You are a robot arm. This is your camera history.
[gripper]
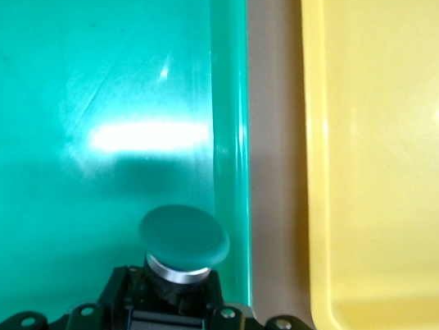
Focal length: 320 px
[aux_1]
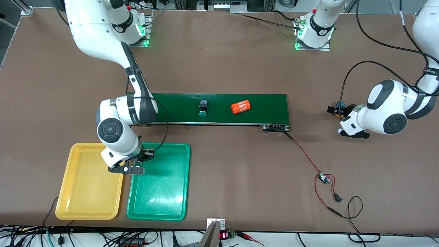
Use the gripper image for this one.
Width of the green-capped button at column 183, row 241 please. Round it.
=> 4cm
